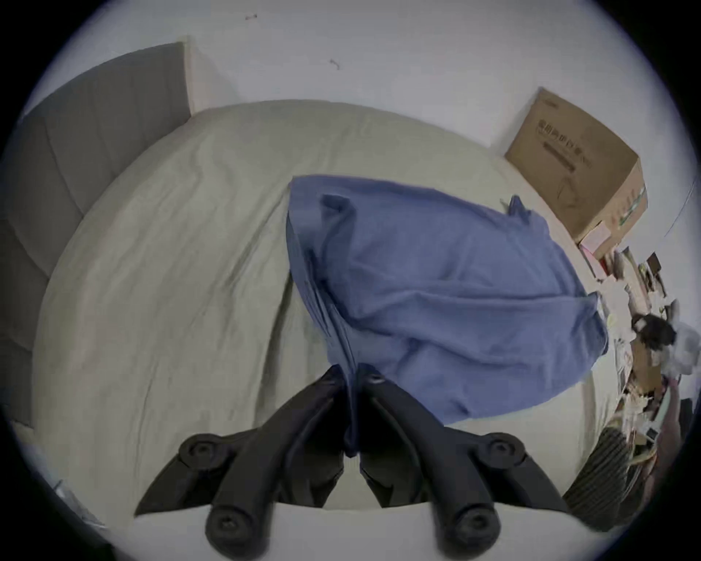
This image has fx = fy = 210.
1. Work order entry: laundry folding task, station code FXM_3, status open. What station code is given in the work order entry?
The station code given is FXM_3.
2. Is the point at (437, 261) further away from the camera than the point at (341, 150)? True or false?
False.
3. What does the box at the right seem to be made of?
It seems to be made of brown cardboard.
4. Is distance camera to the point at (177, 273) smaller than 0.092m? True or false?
False.
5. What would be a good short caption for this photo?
Robot gripper holding blue fabric
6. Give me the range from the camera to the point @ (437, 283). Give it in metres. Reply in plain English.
The camera's distance to the point @ (437, 283) comes out to 0.203m.
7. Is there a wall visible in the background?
Yes, a pale wall is visible at the back.
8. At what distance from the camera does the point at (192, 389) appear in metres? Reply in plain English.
In camera coordinates, the point at (192, 389) has a depth of 0.116m.
